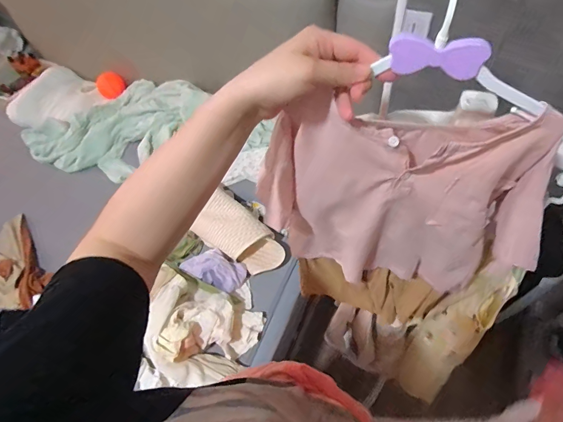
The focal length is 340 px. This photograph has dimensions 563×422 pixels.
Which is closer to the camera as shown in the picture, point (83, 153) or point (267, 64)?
point (267, 64)

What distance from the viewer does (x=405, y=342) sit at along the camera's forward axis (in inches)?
40.11

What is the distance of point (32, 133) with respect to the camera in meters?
1.346

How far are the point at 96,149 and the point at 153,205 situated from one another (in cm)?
118.1

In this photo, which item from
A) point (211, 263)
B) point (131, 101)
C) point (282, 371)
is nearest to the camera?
point (282, 371)

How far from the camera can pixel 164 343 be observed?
83.1cm

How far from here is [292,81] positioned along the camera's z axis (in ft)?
1.002

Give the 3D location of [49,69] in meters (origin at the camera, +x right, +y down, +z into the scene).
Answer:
(-1.033, -0.635, 1.562)

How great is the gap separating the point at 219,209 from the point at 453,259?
721 mm

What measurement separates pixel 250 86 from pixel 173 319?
733mm

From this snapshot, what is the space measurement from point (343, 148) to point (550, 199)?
37.4 cm

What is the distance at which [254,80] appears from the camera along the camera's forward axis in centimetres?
31.0

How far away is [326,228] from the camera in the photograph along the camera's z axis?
55.3cm

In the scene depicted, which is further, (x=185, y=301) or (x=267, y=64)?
(x=185, y=301)

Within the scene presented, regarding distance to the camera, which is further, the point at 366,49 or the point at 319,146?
the point at 319,146

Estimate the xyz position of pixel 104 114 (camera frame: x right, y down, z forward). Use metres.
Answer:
(-0.710, -0.391, 1.400)

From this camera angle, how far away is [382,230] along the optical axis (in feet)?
1.730

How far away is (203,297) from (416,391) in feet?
2.237

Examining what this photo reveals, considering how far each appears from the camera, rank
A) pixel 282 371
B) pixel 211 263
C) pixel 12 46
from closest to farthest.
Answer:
pixel 282 371
pixel 211 263
pixel 12 46

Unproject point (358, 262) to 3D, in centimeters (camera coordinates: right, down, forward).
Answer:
(13.7, 9.1, 59.0)

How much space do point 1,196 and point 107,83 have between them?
62.9 cm

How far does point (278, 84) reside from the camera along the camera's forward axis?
307 mm

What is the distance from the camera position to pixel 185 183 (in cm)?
36.7
